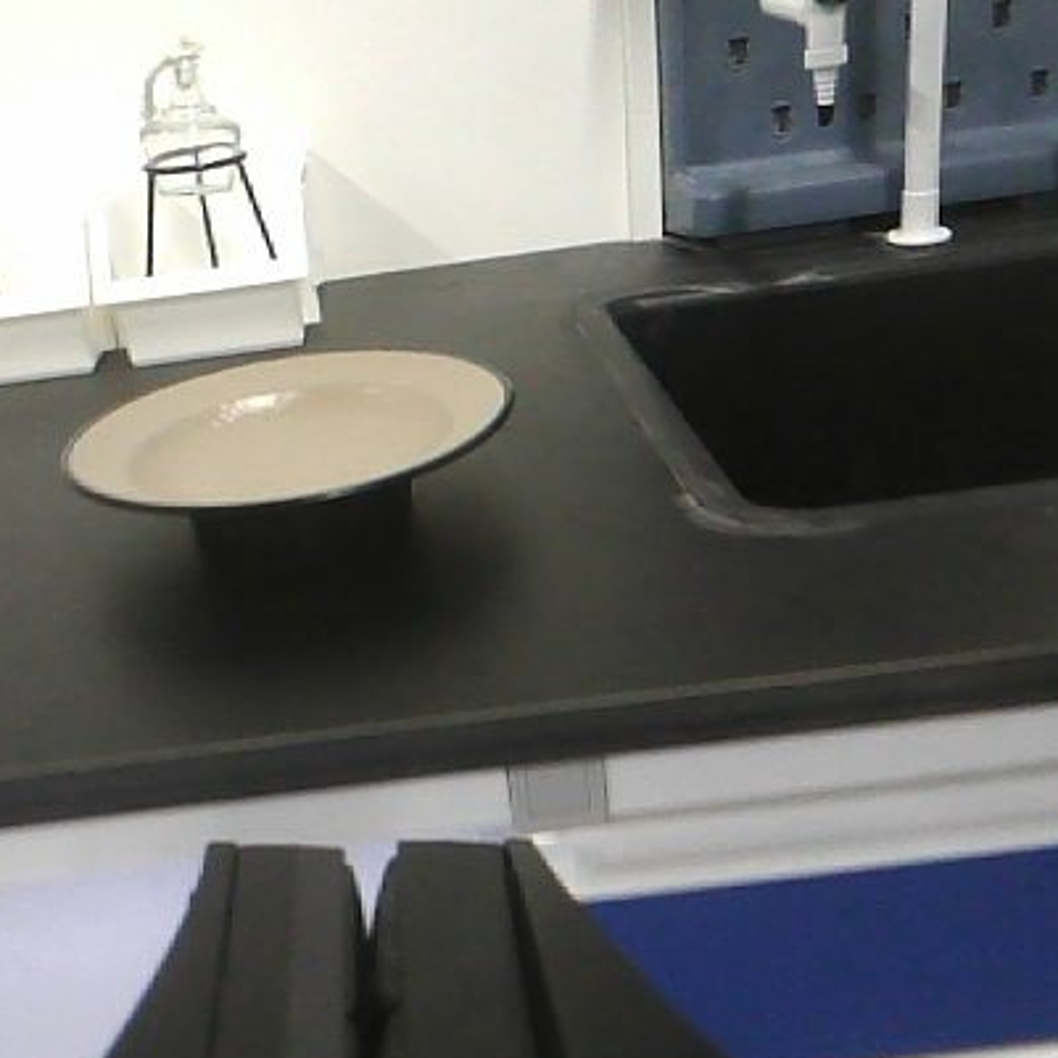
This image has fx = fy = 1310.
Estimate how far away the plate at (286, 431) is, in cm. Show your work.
Real span ≈ 21.7 cm
Opposite edges: (64, 463), (510, 399)
Apparent span = √((510 - 64)² + (463 - 399)²) = 451 px
Distance = focal length · real span / apparent span = 1310 · 21.7 / 451 = 63.0 cm
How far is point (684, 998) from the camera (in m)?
0.556
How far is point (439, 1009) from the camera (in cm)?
9.8
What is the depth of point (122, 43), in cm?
107.4
